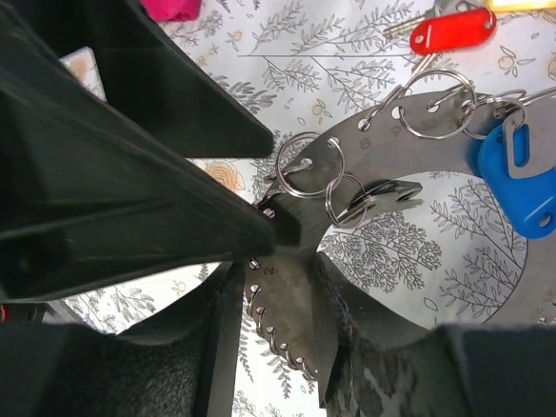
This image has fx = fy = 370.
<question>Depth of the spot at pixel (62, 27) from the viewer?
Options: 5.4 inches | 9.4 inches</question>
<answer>5.4 inches</answer>
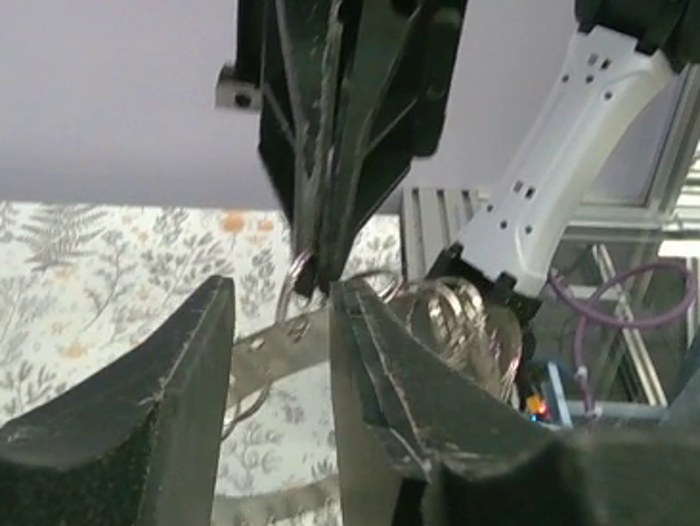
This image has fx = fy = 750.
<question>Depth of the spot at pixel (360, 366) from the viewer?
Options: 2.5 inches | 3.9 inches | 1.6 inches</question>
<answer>3.9 inches</answer>
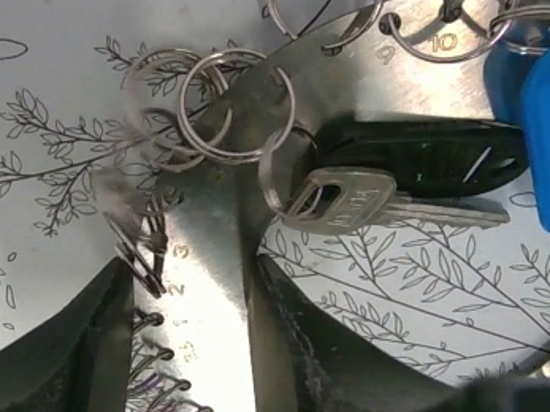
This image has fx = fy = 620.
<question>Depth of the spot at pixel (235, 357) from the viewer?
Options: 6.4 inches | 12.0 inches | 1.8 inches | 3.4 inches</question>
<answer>6.4 inches</answer>
